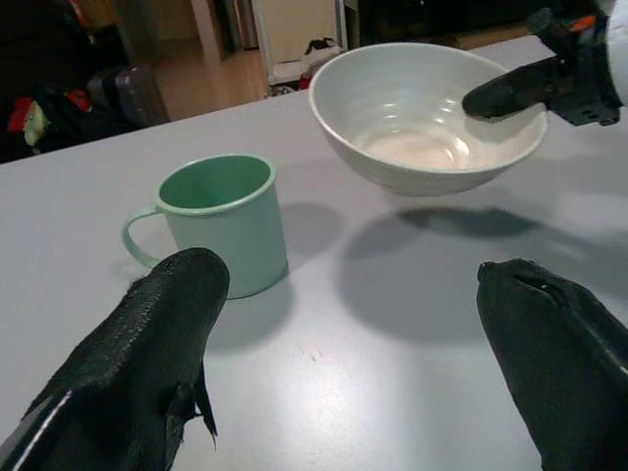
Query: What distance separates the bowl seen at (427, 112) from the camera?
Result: Close to 33.3 cm.
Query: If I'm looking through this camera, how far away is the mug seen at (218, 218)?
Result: The depth is 24.9 cm.
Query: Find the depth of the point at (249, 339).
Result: 27.0 cm from the camera.
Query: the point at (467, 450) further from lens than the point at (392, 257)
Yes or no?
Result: No.
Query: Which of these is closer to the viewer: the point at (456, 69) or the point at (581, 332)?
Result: the point at (581, 332)
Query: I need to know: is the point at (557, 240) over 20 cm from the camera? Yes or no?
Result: Yes.
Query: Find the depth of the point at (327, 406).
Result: It's 22.9 cm away.
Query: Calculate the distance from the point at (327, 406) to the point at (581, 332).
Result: They're about 18.5 cm apart.
